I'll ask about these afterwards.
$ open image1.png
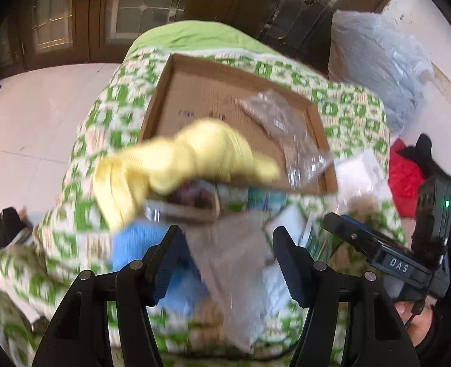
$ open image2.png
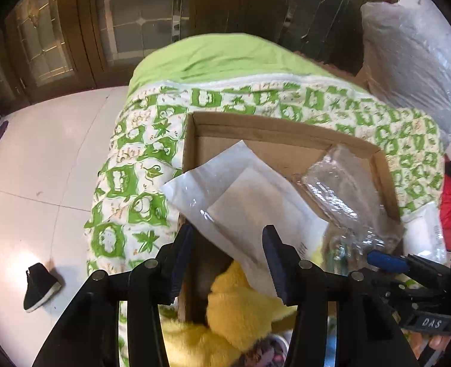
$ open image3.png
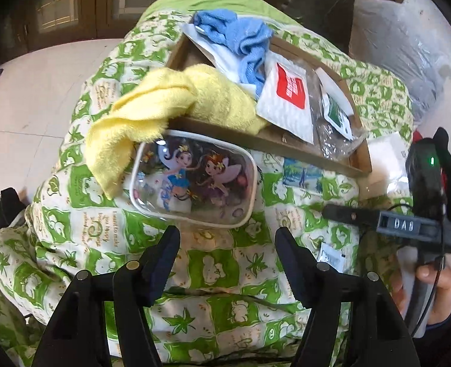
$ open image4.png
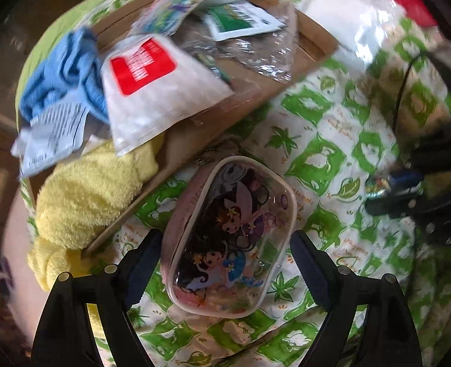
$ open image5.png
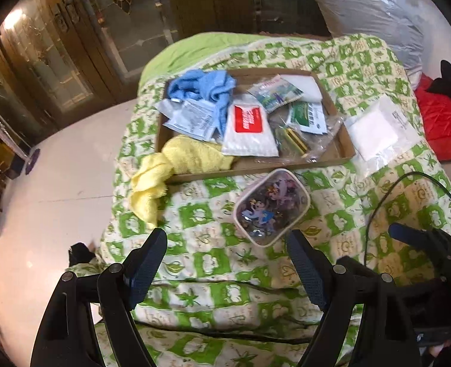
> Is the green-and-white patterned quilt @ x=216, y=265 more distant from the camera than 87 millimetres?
yes
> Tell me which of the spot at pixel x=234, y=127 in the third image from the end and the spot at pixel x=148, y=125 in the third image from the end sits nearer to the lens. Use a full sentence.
Between the spot at pixel x=234, y=127 in the third image from the end and the spot at pixel x=148, y=125 in the third image from the end, the one closer to the camera is the spot at pixel x=148, y=125 in the third image from the end.
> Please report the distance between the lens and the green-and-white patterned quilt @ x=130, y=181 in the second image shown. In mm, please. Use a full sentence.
Seen from the camera, the green-and-white patterned quilt @ x=130, y=181 in the second image shown lies at a depth of 181 millimetres.
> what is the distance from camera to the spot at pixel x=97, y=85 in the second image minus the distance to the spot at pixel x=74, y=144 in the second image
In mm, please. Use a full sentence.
How much farther the spot at pixel x=97, y=85 in the second image is than the spot at pixel x=74, y=144 in the second image from the camera: 179 millimetres.
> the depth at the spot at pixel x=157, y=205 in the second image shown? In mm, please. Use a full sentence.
Along the camera's viewing axis, the spot at pixel x=157, y=205 in the second image shown is 166 millimetres out.
